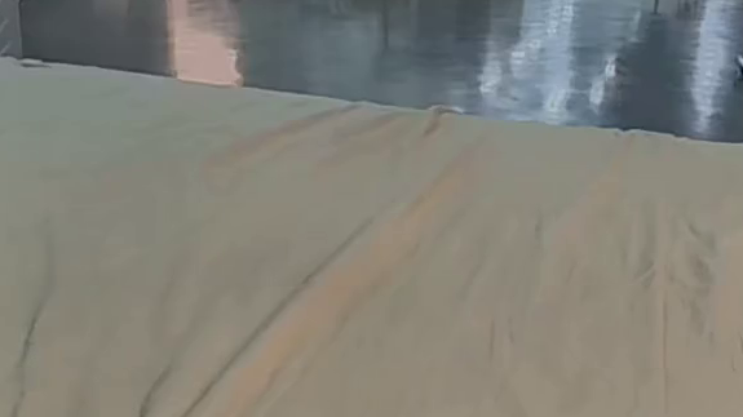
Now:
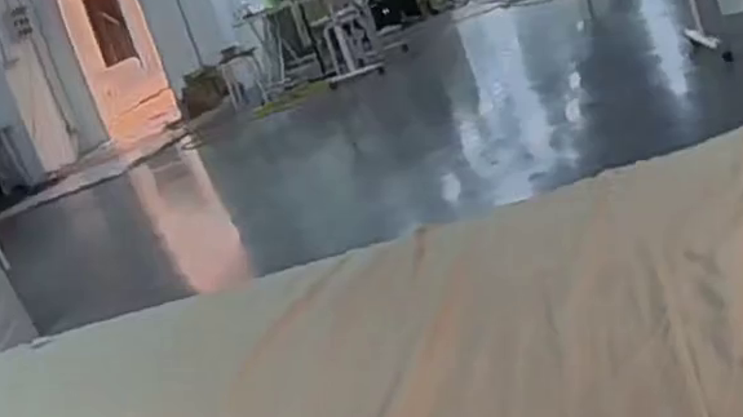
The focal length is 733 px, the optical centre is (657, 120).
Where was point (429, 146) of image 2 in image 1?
[454, 59]
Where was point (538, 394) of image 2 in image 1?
[503, 287]
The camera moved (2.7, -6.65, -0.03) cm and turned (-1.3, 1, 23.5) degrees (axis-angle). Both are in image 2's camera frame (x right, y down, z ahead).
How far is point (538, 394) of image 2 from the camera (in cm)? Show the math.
Same point in image 1: (503, 287)
Lens distortion: too large to triangulate
Depth ≈ 59.5 cm
